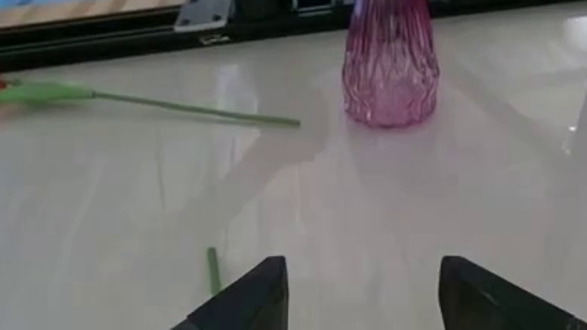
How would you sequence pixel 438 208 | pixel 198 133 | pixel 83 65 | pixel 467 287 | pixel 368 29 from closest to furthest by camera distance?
pixel 467 287 → pixel 438 208 → pixel 368 29 → pixel 198 133 → pixel 83 65

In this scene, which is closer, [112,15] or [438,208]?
[438,208]

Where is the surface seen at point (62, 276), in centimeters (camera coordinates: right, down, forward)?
(-13.0, 6.3, 27.7)

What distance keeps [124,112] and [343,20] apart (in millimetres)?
214

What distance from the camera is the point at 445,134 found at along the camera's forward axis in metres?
0.33

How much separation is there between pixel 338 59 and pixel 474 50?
11.4 centimetres

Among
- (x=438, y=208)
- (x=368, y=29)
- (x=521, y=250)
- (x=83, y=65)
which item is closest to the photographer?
(x=521, y=250)

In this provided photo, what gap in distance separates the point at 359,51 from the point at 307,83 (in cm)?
8.9

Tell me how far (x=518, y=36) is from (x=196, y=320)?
0.42 meters

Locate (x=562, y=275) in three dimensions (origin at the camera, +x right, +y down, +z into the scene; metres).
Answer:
(0.133, 0.054, 0.230)

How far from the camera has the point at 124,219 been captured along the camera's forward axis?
30.7 cm

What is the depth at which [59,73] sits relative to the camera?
47.6cm

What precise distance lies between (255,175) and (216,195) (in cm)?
2.9

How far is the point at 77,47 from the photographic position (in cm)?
48.4

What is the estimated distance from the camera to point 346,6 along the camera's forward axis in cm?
46.5

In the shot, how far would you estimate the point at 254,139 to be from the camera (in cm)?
35.3

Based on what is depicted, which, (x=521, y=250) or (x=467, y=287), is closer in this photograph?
(x=467, y=287)

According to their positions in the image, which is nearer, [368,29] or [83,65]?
[368,29]

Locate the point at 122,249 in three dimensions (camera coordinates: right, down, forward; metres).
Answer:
(-0.099, 0.050, 0.287)

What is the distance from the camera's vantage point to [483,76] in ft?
1.23

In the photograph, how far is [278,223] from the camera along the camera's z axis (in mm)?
286

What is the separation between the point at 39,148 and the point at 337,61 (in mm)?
247

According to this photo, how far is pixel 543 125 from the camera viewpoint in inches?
12.60
